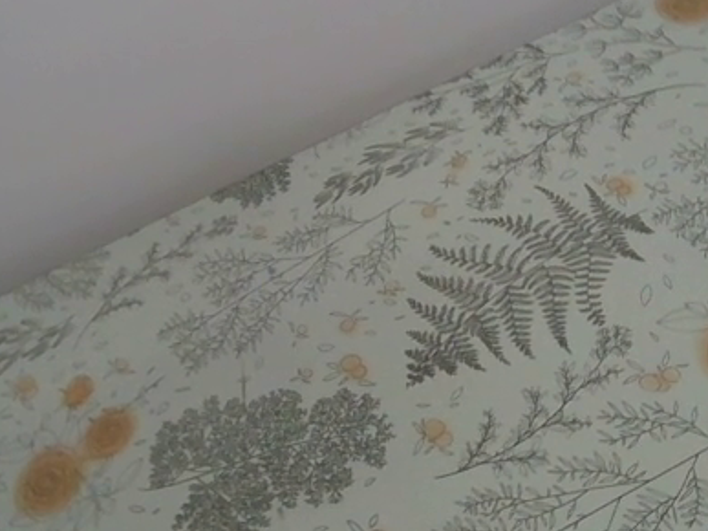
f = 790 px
The camera sees the spot at (33, 491) at a depth of 42 cm.
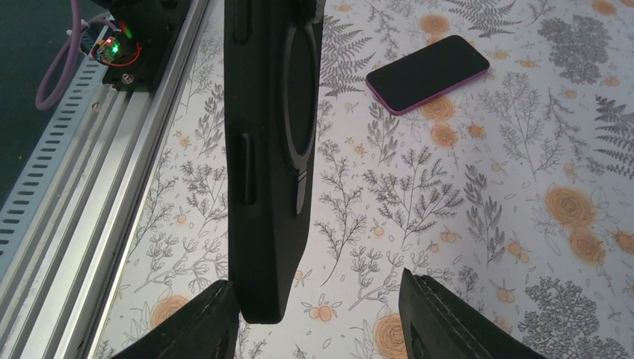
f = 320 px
The camera sees the spot at (476, 227) at a depth of 32 cm.
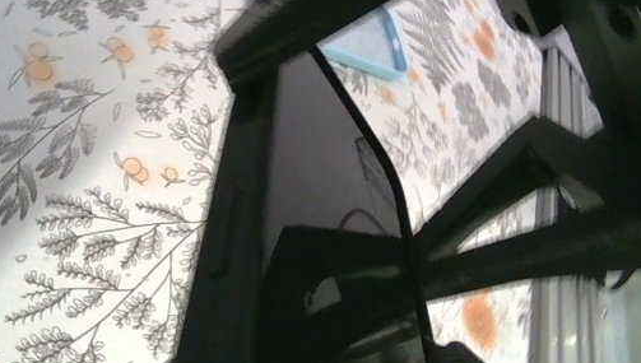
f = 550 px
The camera sees the spot at (35, 8) at a depth of 26 cm.
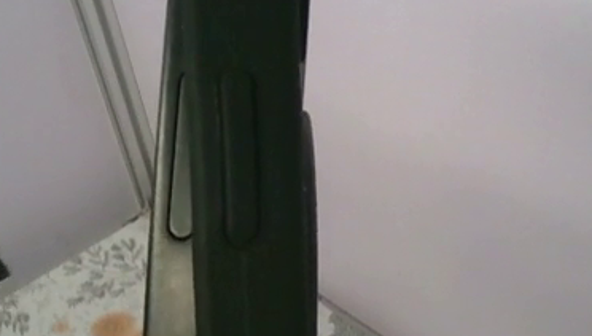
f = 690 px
The camera sees the spot at (360, 253) at a depth of 56 cm.
